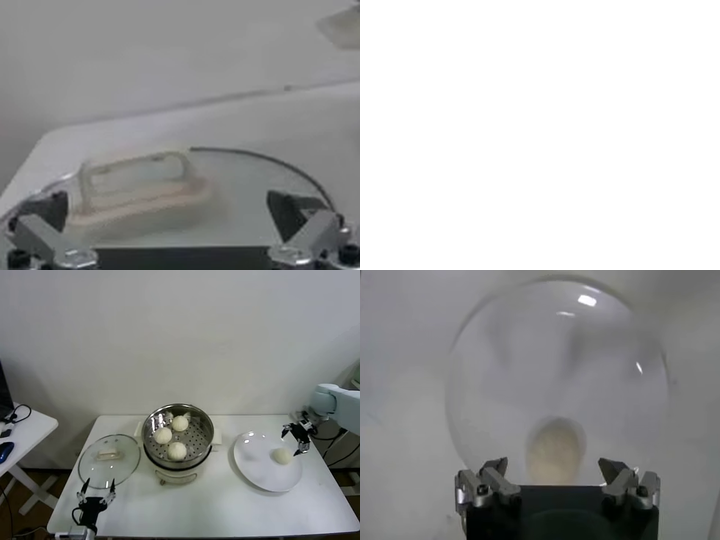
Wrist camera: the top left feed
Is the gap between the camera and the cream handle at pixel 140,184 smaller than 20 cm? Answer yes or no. No.
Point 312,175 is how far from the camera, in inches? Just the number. 17.6
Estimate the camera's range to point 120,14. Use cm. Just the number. 62.4
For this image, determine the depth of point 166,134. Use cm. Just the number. 58.9
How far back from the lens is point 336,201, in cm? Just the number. 40.4
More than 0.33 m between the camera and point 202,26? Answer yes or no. Yes.
